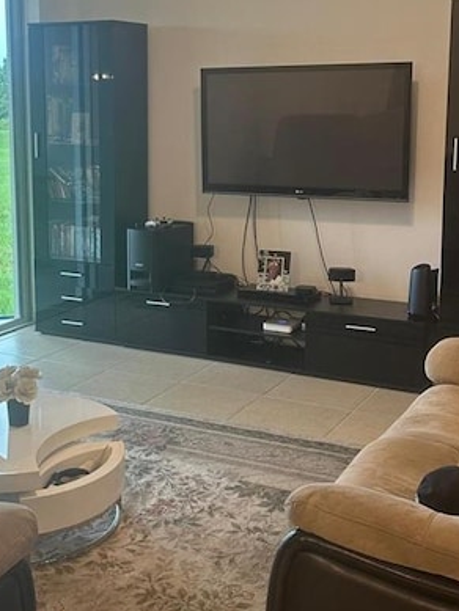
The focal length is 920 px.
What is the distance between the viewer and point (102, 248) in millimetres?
5577

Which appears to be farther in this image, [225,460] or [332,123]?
[332,123]

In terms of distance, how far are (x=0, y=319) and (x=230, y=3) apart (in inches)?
97.9

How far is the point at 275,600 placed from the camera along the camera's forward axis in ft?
7.14

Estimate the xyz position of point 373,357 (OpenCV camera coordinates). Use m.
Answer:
(0.73, 0.26, 4.83)

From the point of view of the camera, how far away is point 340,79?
4948mm

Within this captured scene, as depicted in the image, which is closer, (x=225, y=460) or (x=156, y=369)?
(x=225, y=460)

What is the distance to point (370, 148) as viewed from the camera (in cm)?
496

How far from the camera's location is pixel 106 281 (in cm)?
556

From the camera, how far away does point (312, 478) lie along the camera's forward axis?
3.67 metres

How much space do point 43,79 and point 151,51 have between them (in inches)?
27.6

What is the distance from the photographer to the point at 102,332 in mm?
5590

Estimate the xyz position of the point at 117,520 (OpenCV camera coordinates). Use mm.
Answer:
(-400, 757, 3276)

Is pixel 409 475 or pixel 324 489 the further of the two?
pixel 409 475

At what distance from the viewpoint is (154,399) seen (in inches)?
180

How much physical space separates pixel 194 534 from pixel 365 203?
2557 mm

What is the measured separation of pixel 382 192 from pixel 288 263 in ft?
2.41

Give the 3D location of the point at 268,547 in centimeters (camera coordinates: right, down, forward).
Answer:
(12, 80, 315)

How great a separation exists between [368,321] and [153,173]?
5.80ft

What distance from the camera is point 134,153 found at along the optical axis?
5.61m

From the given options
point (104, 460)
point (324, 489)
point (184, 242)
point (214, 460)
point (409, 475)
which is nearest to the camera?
point (324, 489)

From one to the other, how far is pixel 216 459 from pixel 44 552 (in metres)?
0.97

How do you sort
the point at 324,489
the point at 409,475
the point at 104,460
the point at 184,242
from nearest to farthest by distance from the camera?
the point at 324,489, the point at 409,475, the point at 104,460, the point at 184,242
